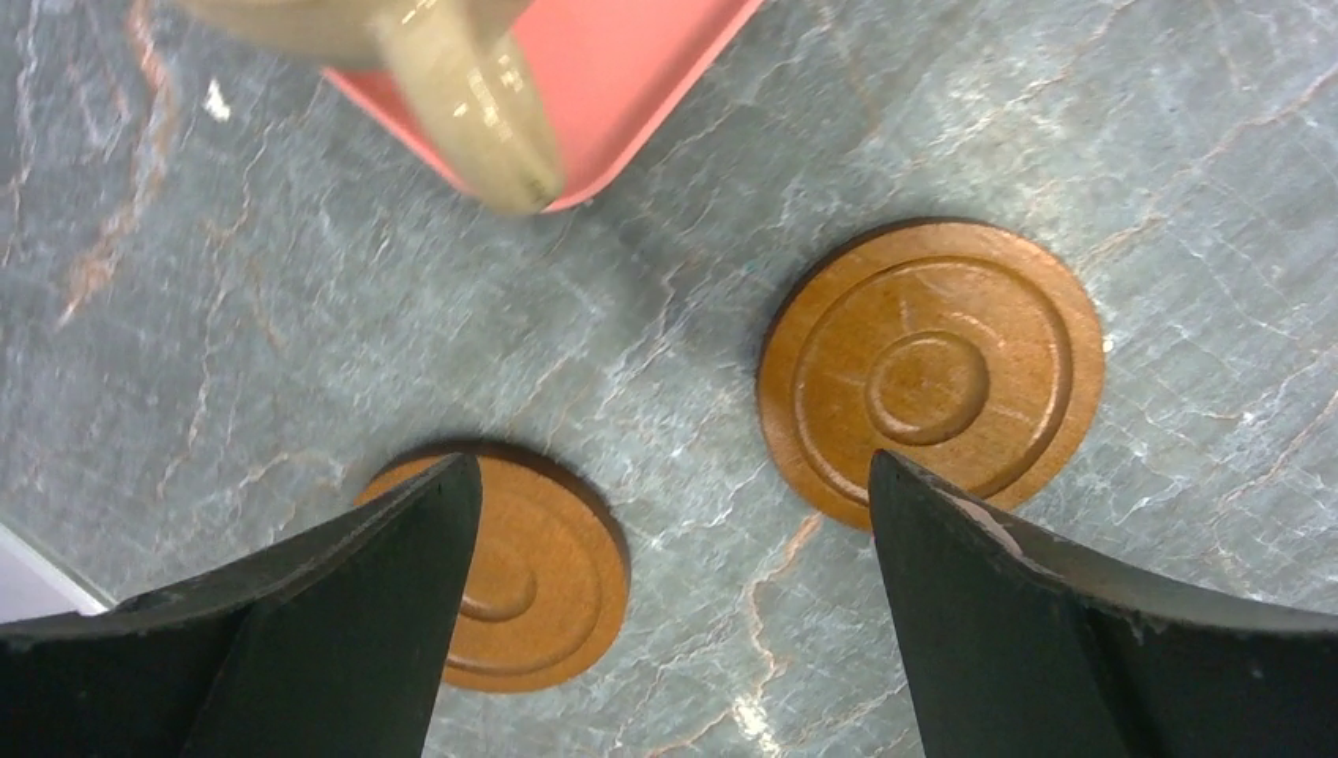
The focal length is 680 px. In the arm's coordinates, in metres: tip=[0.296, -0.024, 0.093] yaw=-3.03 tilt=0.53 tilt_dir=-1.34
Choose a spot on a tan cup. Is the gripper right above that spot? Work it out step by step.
Tan cup: at (444, 46)
Going straight down, the gripper lands at: (689, 349)
Offset right in the image ≈ -0.041 m
Offset up in the image ≈ 0.083 m
Image right, in the arm's axes = (cos(yaw), sin(yaw)) = (cos(-3.03), sin(-3.03)) = (-0.994, -0.111)
Image up, in the arm's axes = (-sin(yaw), cos(yaw)) = (0.111, -0.994)
Move = offset right × image right + offset up × image up = -0.041 × (-0.994, -0.111) + 0.083 × (0.111, -0.994) = (0.050, -0.078) m
Goal = tip + move = (0.296, -0.024) + (0.050, -0.078) = (0.346, -0.102) m
Distance to move = √(0.050² + (-0.078)²) = 0.093 m
Lined up (within 0.02 m)? 0.093 ≥ 0.02, so no
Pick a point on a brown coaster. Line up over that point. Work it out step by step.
Brown coaster: at (936, 359)
Going straight down, the gripper lands at: (689, 349)
Offset right in the image ≈ 0.079 m
Offset up in the image ≈ -0.001 m
Image right, in the arm's axes = (cos(yaw), sin(yaw)) = (cos(-3.03), sin(-3.03)) = (-0.994, -0.111)
Image up, in the arm's axes = (-sin(yaw), cos(yaw)) = (0.111, -0.994)
Move = offset right × image right + offset up × image up = 0.079 × (-0.994, -0.111) + (-0.001) × (0.111, -0.994) = (-0.079, -0.008) m
Goal = tip + move = (0.296, -0.024) + (-0.079, -0.008) = (0.217, -0.032) m
Distance to move = √((-0.079)² + (-0.008)²) = 0.079 m
Already lined up (within 0.02 m)? 0.079 ≥ 0.02, so no
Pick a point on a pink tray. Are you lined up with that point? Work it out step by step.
Pink tray: at (620, 54)
Going straight down, the gripper lands at: (689, 349)
Offset right in the image ≈ -0.019 m
Offset up in the image ≈ 0.089 m
Image right, in the arm's axes = (cos(yaw), sin(yaw)) = (cos(-3.03), sin(-3.03)) = (-0.994, -0.111)
Image up, in the arm's axes = (-sin(yaw), cos(yaw)) = (0.111, -0.994)
Move = offset right × image right + offset up × image up = -0.019 × (-0.994, -0.111) + 0.089 × (0.111, -0.994) = (0.029, -0.086) m
Goal = tip + move = (0.296, -0.024) + (0.029, -0.086) = (0.325, -0.110) m
Distance to move = √(0.029² + (-0.086)²) = 0.091 m
Lined up (within 0.02 m)? 0.091 ≥ 0.02, so no
